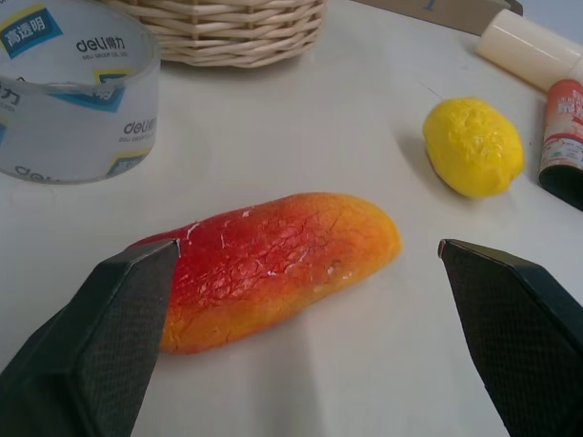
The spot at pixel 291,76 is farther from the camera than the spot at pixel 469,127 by 6.4 cm.
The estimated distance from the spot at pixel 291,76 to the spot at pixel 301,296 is 20.9 cm.
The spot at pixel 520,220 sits 24.9 cm from the camera.
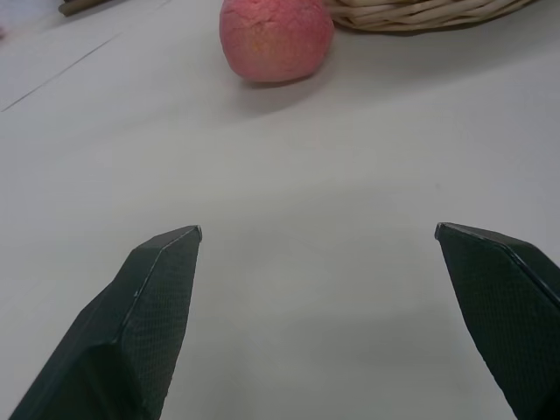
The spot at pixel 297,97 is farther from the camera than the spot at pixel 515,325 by 15.6 cm.
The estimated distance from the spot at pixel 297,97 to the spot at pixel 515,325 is 18.7 cm.
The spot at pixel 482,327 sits 7.8 cm from the camera.
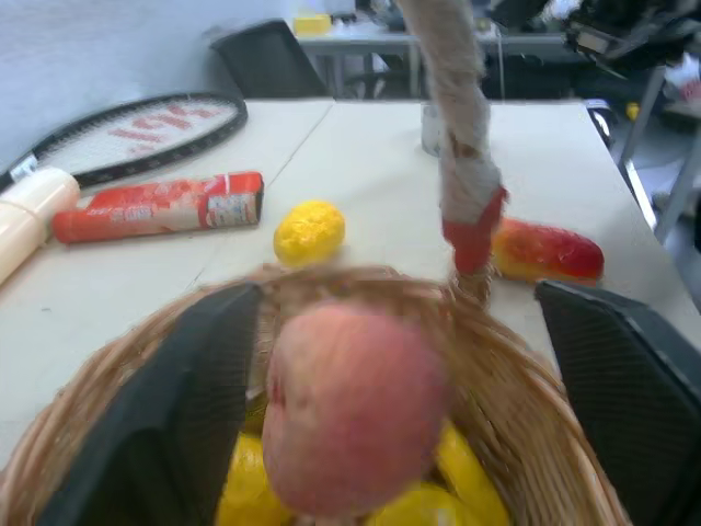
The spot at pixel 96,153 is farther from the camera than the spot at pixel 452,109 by 46.3 cm.
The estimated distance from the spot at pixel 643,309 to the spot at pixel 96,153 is 65.8 cm.
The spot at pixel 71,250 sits 41.9 cm from the camera.
